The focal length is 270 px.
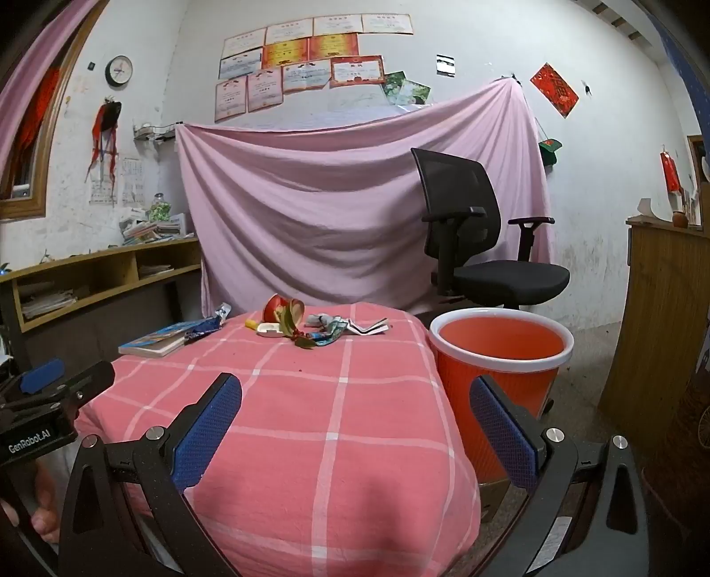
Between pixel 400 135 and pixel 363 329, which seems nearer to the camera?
pixel 363 329

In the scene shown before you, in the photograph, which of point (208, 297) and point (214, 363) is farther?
point (208, 297)

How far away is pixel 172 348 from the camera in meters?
0.382

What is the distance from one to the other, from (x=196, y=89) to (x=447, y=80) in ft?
4.721

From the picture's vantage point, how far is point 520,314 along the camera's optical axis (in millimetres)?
515

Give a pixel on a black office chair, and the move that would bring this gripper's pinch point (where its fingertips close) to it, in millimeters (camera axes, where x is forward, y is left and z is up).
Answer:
(479, 249), offset (999, -576, 249)

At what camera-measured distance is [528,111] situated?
38.84 inches

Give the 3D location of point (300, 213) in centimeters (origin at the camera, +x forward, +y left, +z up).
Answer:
(116.9, 23.1, 36.9)

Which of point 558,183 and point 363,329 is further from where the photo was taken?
point 558,183

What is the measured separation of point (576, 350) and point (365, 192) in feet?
4.724

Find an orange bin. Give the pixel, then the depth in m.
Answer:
(499, 351), 0.522 m

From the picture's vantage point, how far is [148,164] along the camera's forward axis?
110.5 cm

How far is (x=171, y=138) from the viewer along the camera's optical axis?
1.139 metres

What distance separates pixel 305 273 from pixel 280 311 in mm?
757

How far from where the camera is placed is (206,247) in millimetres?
1155

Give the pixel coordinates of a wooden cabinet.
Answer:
[661, 306]

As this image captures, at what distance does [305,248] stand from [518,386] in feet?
3.467

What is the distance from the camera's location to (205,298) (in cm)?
120.8

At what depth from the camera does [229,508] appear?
0.412ft

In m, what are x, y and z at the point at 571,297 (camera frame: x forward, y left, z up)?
(1.275, -1.341, -0.006)
